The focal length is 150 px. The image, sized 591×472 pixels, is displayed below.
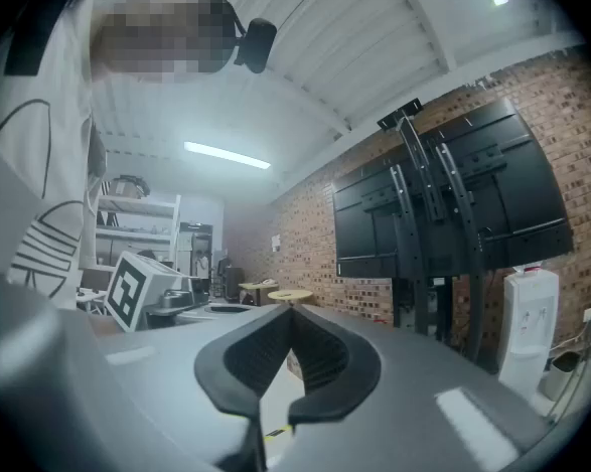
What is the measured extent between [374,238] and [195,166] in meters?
2.999

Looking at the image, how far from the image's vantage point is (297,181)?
7.871 feet

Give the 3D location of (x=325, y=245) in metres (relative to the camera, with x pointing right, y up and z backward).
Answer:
(0.373, -0.112, -1.866)

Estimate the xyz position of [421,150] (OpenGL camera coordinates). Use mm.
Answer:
(539, 363, -492)

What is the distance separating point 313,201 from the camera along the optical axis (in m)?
2.084

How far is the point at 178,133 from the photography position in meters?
1.586

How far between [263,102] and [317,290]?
238.2 cm

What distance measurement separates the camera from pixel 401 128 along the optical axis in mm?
549

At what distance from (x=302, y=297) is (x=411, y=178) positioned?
158.4 cm

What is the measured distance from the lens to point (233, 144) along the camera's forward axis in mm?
1973

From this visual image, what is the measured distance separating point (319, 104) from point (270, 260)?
8.497ft

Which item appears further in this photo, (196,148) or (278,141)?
(278,141)

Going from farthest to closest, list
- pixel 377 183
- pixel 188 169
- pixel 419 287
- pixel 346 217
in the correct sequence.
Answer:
pixel 188 169, pixel 346 217, pixel 377 183, pixel 419 287

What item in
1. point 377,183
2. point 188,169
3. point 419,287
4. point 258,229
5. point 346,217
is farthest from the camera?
point 258,229

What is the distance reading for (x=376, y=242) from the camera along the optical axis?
748 mm

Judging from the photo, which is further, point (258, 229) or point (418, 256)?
point (258, 229)

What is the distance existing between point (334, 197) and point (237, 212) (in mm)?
3289

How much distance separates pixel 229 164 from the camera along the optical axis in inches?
94.87

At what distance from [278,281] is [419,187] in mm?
2483

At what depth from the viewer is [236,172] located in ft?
8.632

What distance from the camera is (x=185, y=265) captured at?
2.620 meters

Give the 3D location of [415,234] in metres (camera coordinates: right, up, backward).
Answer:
(0.453, 0.002, -0.494)

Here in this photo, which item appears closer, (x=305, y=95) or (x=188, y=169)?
(x=305, y=95)
